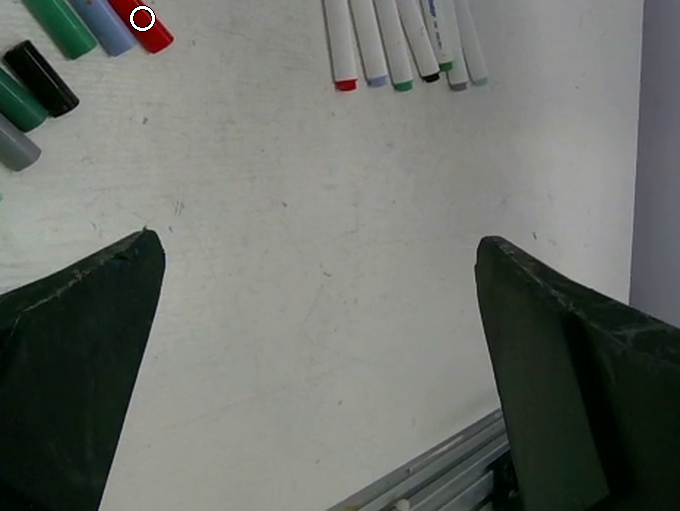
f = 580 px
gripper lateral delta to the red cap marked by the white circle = 81 millimetres to the left
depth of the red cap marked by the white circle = 250 millimetres
